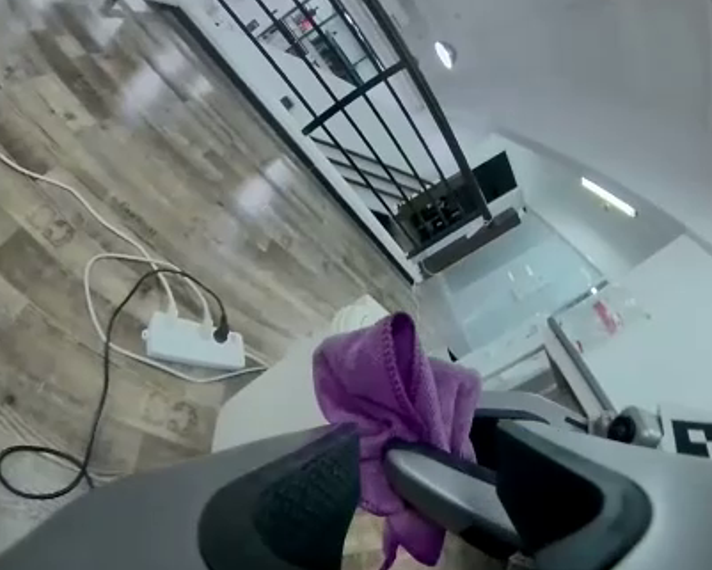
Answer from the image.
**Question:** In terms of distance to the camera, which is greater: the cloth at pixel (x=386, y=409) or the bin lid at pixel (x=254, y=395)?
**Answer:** The bin lid

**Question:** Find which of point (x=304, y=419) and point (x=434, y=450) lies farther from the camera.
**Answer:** Point (x=304, y=419)

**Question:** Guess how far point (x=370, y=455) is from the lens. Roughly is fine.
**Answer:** Roughly 124 millimeters

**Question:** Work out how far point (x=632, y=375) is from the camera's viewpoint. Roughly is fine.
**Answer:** Roughly 825 millimeters

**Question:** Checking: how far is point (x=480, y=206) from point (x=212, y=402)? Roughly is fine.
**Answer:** Roughly 2401 millimeters

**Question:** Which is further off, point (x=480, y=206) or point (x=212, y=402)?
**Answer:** Point (x=480, y=206)

